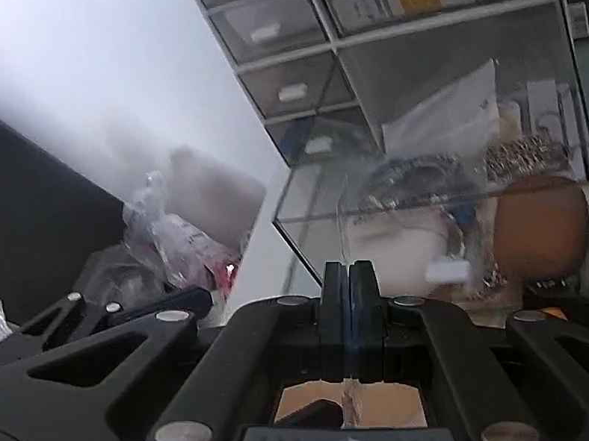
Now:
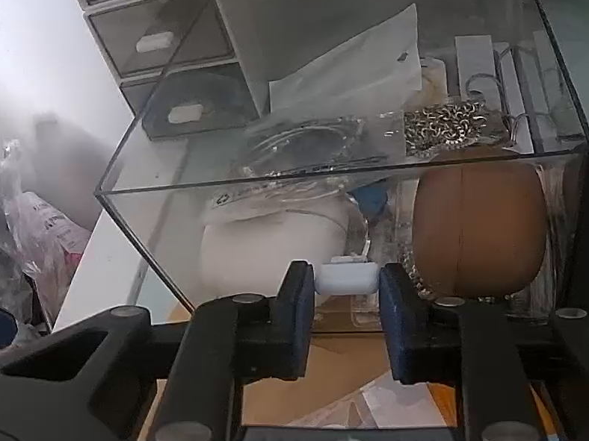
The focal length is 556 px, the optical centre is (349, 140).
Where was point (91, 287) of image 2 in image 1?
[252, 281]
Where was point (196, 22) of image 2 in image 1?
[324, 76]
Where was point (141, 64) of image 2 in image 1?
[282, 109]
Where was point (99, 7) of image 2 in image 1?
[247, 67]
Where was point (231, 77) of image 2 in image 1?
[353, 116]
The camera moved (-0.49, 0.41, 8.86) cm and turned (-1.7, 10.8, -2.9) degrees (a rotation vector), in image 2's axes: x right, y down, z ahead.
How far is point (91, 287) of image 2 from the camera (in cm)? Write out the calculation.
Same point in image 1: (252, 281)
Lens distortion: too large to triangulate
Depth ~ 24.8 cm
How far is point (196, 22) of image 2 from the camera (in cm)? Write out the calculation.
Same point in image 1: (324, 76)
Lens distortion: too large to triangulate
Depth ~ 27.1 cm
